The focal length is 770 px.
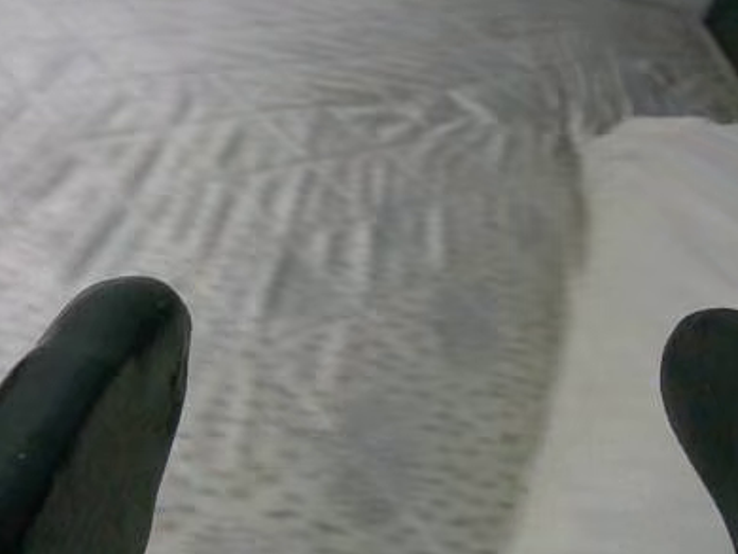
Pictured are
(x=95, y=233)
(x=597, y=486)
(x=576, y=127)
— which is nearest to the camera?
(x=597, y=486)

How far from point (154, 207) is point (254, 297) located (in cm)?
13.3

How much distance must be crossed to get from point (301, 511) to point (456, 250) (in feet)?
1.054

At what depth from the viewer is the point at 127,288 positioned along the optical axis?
0.095 m

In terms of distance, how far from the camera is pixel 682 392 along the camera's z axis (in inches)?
3.91

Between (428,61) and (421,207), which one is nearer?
(421,207)

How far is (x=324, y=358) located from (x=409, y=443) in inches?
3.64

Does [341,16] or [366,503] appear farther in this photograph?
[341,16]

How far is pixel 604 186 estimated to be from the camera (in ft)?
2.327

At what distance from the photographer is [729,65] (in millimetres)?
1260

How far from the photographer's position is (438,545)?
0.476 m

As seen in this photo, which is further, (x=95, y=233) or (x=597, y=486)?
(x=95, y=233)

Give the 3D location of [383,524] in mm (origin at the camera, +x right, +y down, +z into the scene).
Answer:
(10, 155, 479)

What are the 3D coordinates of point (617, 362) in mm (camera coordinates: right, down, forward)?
(157, 54, 479)

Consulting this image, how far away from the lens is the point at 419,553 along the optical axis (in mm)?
470

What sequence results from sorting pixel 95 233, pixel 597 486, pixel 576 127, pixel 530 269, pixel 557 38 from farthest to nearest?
pixel 557 38 > pixel 576 127 > pixel 530 269 > pixel 95 233 > pixel 597 486

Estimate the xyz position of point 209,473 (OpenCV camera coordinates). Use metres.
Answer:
(-0.098, 0.122, 0.479)

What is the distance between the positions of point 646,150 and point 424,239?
0.220 m

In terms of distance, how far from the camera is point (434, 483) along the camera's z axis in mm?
512

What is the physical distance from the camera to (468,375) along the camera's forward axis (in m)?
0.596

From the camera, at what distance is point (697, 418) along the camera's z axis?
0.095m

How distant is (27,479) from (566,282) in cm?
69.1

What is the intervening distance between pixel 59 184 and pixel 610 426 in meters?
0.483
